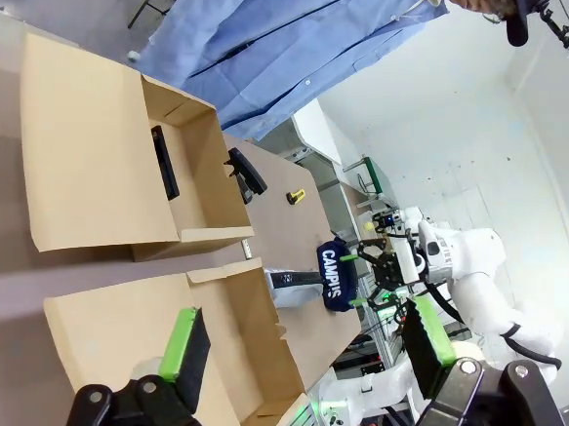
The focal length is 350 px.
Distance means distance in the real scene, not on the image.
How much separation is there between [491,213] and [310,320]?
2901 mm

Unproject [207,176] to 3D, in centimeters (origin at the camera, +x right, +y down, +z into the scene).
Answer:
(-13.4, -6.3, 60.5)

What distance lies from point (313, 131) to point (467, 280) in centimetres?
112.5

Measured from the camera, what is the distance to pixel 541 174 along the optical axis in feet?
9.259

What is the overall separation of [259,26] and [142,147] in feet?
1.339

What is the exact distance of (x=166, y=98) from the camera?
20.34 inches

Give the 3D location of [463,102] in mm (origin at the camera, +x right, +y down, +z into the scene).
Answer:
(1851, -1156, 3243)

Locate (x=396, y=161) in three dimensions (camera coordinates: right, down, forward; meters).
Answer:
(1.143, -0.531, 3.468)

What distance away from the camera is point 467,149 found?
10.414 ft

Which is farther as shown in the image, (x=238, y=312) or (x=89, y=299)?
(x=238, y=312)

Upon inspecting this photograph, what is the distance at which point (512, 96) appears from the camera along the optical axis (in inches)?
119.36

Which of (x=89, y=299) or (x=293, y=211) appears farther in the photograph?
(x=293, y=211)

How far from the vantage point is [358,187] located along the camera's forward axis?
7.816 feet

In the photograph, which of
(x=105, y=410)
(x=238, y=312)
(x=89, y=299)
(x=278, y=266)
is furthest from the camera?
(x=278, y=266)

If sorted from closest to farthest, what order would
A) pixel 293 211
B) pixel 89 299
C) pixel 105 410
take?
pixel 105 410
pixel 89 299
pixel 293 211

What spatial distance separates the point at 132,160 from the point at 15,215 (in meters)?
0.147

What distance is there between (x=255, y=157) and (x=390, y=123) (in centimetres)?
300.1

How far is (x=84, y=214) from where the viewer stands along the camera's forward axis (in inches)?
11.25

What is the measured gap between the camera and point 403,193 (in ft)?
11.145

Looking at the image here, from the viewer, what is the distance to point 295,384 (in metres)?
0.530

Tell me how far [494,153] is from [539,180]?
542mm

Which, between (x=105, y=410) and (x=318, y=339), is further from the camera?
(x=318, y=339)

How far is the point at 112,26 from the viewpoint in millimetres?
1565
